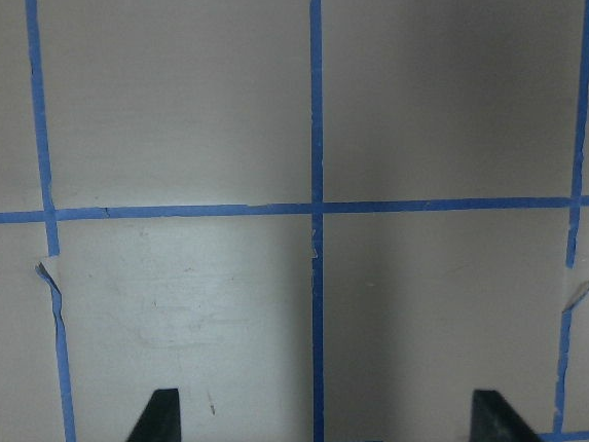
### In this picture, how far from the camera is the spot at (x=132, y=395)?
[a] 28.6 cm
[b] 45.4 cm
[b]

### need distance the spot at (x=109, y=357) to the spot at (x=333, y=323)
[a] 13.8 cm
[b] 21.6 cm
[b]

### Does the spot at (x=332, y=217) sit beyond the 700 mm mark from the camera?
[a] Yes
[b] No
[b]

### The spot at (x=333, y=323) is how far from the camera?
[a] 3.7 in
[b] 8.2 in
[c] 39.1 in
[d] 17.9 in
[d]

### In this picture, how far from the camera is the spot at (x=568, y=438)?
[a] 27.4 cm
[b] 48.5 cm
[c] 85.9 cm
[b]

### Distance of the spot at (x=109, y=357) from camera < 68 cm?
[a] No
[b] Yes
[b]

